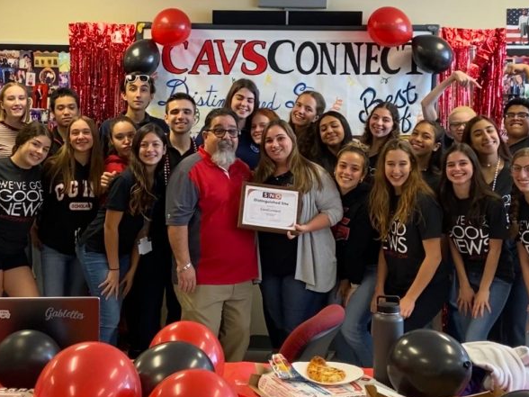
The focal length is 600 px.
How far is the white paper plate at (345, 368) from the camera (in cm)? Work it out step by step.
Edges: (294, 369), (363, 369)
Physical span ≈ 21.9 cm
Span in the image = 363 - 294 = 69 px
Depth = focal length · physical span / span in the image = 600 · 21.9 / 69 = 190.4 cm
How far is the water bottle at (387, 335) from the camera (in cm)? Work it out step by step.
Edges: (387, 296), (387, 385)
Physical span ≈ 27.2 cm
Span in the image = 385 - 296 = 89 px
Depth = focal length · physical span / span in the image = 600 · 27.2 / 89 = 183.4 cm
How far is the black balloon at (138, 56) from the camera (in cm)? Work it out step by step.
Edges: (123, 56), (160, 56)
Physical span ≈ 28.1 cm
Span in the image = 160 - 123 = 37 px
Depth = focal length · physical span / span in the image = 600 · 28.1 / 37 = 455.7 cm
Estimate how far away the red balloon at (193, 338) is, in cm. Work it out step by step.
Edges: (155, 335), (225, 362)
Physical span ≈ 22.2 cm
Span in the image = √((225 - 155)² + (362 - 335)²) = 75 px
Depth = focal length · physical span / span in the image = 600 · 22.2 / 75 = 177.6 cm
